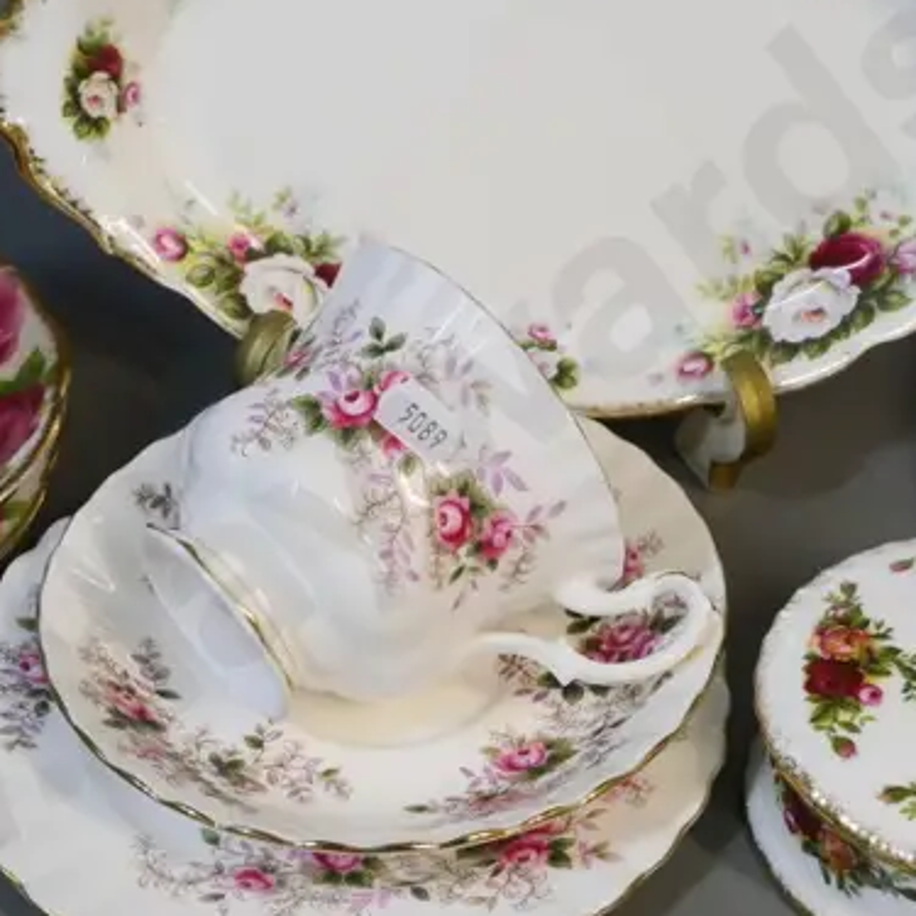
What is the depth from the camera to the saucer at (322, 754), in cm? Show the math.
Edge pixels: (36, 640), (722, 623)
Real size parallel to the image plane ≈ 14.3 cm
Size in the image = √((722 - 36)² + (640 - 623)²) = 686 px
Focal length ≈ 2450 px
Depth = focal length · real size / size in the image = 2450 · 14.3 / 686 = 51.1 cm
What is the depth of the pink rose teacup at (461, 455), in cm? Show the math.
Edge pixels: (349, 255), (692, 656)
Real size parallel to the image plane ≈ 10.4 cm
Size in the image = √((692 - 349)² + (656 - 255)²) = 528 px
Depth = focal length · real size / size in the image = 2450 · 10.4 / 528 = 48.3 cm
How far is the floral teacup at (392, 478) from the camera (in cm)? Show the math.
Edge pixels: (150, 593), (710, 596)
Real size parallel to the image plane ≈ 11.0 cm
Size in the image = √((710 - 150)² + (596 - 593)²) = 560 px
Depth = focal length · real size / size in the image = 2450 · 11.0 / 560 = 48.1 cm
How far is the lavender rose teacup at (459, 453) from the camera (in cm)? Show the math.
Edge pixels: (349, 255), (690, 658)
Real size parallel to the image plane ≈ 10.4 cm
Size in the image = √((690 - 349)² + (658 - 255)²) = 528 px
Depth = focal length · real size / size in the image = 2450 · 10.4 / 528 = 48.3 cm
